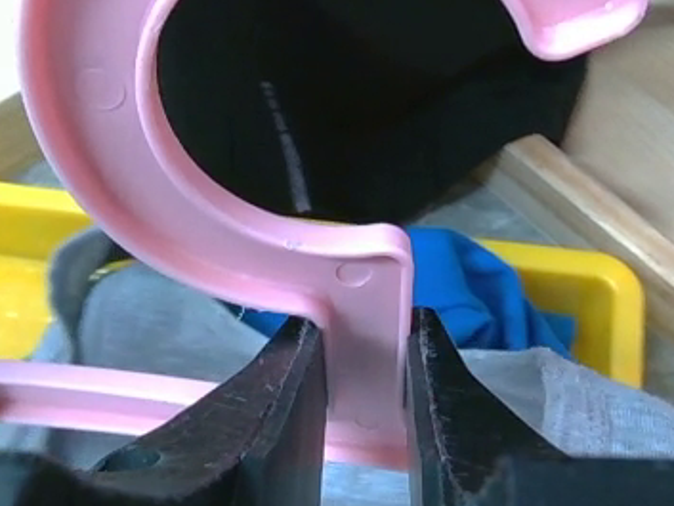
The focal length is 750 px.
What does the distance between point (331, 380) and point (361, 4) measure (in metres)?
0.21

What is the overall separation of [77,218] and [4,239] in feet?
0.22

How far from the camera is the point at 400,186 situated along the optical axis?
1.183ft

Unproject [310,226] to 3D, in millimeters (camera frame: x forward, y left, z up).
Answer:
(115, 4, 4)

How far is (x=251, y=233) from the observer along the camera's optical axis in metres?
0.11

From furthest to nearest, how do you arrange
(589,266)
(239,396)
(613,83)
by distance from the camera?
(613,83)
(589,266)
(239,396)

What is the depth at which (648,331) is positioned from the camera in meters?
0.35

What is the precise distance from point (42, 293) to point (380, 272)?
12.58 inches

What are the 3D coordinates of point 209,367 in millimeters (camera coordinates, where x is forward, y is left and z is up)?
(262, 43, -39)

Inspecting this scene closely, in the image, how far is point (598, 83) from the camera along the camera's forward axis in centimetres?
40.1

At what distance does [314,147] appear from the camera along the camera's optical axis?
1.068ft

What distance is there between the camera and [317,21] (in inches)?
10.77

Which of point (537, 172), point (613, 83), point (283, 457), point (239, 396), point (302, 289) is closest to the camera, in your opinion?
point (283, 457)

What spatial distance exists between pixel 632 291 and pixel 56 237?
26.7cm

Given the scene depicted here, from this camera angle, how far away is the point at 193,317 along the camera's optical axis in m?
0.27

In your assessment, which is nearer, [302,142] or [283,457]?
[283,457]

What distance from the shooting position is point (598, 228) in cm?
31.9

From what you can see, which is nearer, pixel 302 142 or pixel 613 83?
pixel 302 142

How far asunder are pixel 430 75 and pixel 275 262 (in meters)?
0.24

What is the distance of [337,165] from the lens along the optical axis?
340 mm

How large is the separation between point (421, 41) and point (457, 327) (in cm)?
12.9

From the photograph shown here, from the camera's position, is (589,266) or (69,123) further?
(589,266)

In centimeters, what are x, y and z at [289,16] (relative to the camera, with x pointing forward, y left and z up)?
(26.6, 1.7, 8.4)
